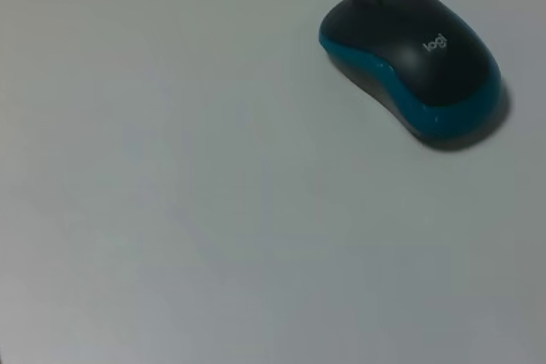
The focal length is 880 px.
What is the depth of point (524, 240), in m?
0.382
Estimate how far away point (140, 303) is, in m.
0.366
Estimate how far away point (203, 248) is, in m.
0.380
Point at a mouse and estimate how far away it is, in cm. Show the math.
Location: (417, 61)
Opposite edges: (380, 102), (456, 16)
Size in the image = √((456 - 380)² + (102 - 16)²) = 115 px
True size ≈ 5.2 cm
Distance from the camera = focal length × true size / size in the image = 880 × 5.2 / 115 = 39.8 cm
